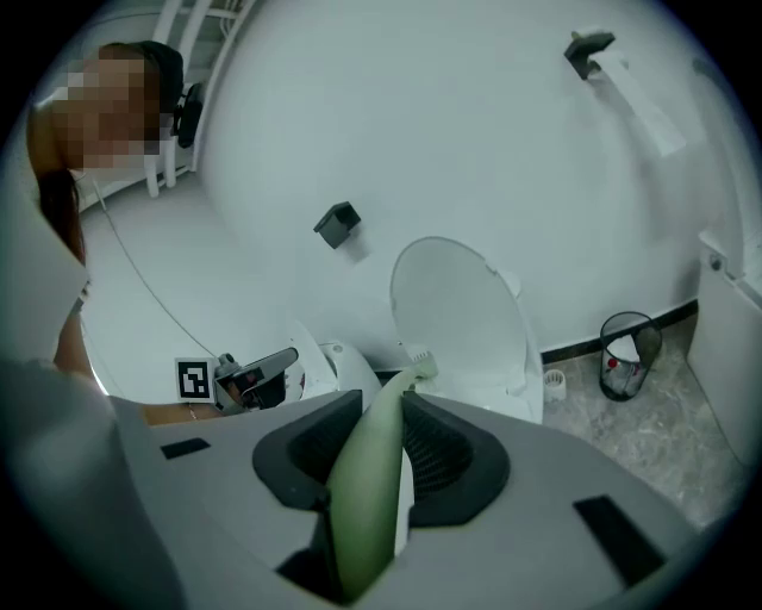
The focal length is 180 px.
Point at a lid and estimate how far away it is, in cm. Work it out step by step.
Position in the image: (454, 307)
Edges: (390, 296), (523, 321)
Span in the image = sqrt((523 - 390)^2 + (321 - 296)^2) = 135 px
Real span ≈ 35.8 cm
Distance = focal length * real span / span in the image = 180 * 35.8 / 135 = 47.7 cm
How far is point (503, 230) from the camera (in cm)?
51.4
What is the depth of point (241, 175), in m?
0.845
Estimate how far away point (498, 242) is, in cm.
54.3
